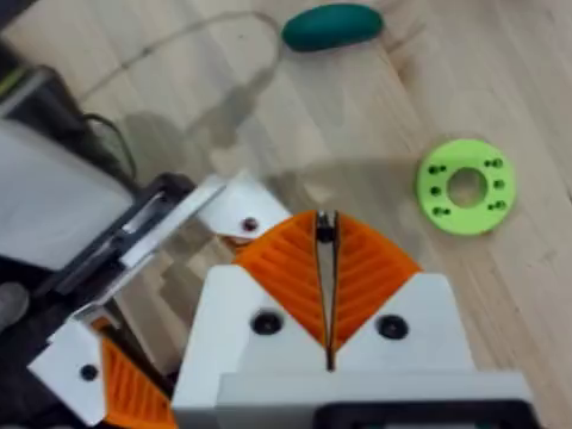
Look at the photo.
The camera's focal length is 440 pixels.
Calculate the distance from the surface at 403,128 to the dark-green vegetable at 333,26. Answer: 112 millimeters.
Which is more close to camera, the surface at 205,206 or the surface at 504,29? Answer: The surface at 205,206.
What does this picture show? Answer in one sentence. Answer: A white gripper with orange ribbed fingers is seen over a light wooden surface that holds a lime-green ring with small holes and a dark-green oblong object, with more robotic hardware on the left.
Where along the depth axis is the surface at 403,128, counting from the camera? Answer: 406 millimeters.
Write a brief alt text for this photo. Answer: Robot gripper above a wooden table
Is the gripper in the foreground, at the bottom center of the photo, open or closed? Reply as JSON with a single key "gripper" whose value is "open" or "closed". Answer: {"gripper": "closed"}
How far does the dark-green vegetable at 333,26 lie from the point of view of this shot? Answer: 374 millimeters.
